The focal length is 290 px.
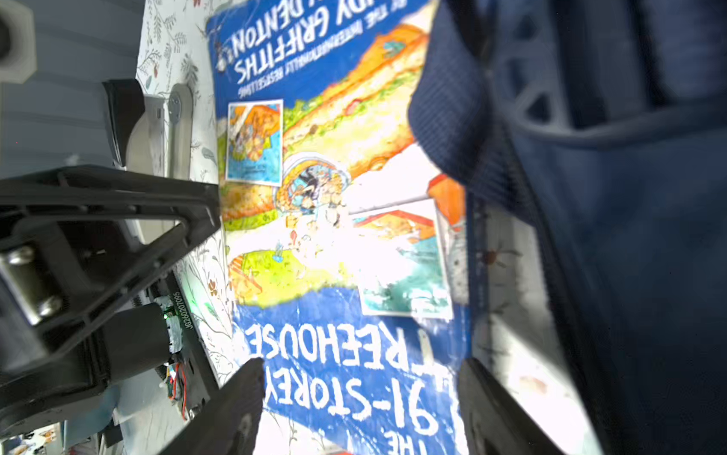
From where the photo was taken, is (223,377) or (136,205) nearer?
(136,205)

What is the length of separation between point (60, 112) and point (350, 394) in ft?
1.608

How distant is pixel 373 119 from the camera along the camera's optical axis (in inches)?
4.14

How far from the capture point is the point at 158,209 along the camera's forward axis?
133 mm

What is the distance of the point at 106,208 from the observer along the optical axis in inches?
4.90

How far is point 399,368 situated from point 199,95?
0.265 m

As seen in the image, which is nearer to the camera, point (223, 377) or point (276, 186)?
point (276, 186)

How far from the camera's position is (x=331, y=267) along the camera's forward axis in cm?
12.9

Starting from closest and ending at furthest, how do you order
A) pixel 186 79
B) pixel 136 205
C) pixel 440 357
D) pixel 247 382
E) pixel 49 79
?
1. pixel 247 382
2. pixel 440 357
3. pixel 136 205
4. pixel 186 79
5. pixel 49 79

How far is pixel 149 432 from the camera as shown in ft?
1.500

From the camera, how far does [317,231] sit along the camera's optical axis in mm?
129

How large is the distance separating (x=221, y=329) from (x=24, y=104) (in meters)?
0.361

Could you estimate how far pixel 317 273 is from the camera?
0.134 metres

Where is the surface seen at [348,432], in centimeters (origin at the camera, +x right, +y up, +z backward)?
(-0.7, -8.7, -13.7)

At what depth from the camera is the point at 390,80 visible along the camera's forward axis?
98 millimetres

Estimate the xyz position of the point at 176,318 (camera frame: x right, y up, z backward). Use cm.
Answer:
(-19.7, -8.9, -31.1)

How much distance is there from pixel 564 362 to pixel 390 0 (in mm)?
129

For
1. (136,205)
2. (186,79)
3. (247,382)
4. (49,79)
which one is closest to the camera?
(247,382)

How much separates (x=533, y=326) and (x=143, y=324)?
0.342 meters

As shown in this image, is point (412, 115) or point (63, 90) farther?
point (63, 90)

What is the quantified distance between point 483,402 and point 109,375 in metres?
0.336

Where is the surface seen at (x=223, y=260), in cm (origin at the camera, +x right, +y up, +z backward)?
(-12.1, -2.6, -25.2)

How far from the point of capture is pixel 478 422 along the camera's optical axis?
0.084 metres
